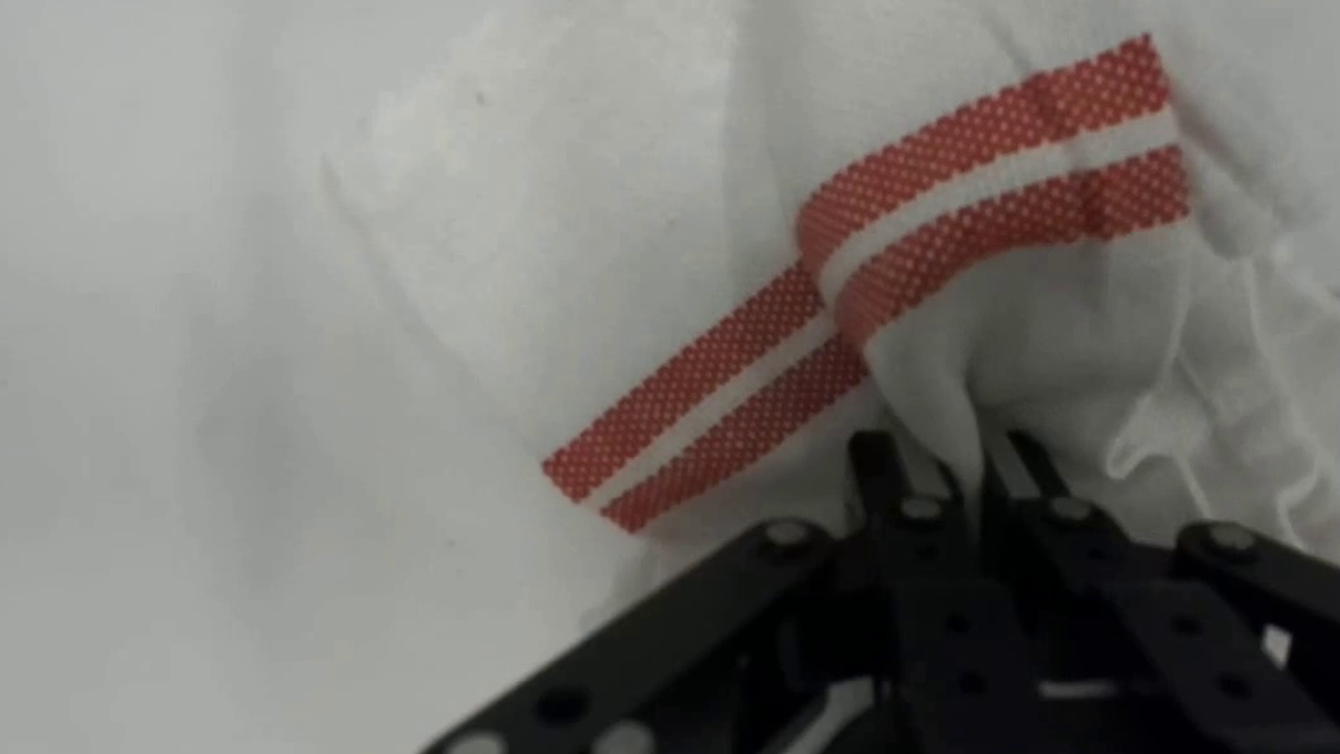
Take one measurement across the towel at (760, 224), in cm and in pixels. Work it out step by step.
Real size ≈ 17.3 cm
Opposite edges: (341, 210), (1275, 242)
Size in the image = √((1275 - 341)² + (242 - 210)²) = 935 px
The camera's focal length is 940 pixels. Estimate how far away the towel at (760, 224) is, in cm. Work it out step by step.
Depth = focal length × real size / size in the image = 940 × 17.3 / 935 = 17.4 cm
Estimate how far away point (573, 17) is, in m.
0.170
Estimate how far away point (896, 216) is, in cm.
16.0
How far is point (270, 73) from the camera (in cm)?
18.0
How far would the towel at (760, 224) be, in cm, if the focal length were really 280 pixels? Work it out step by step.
Depth = focal length × real size / size in the image = 280 × 17.3 / 935 = 5.2 cm
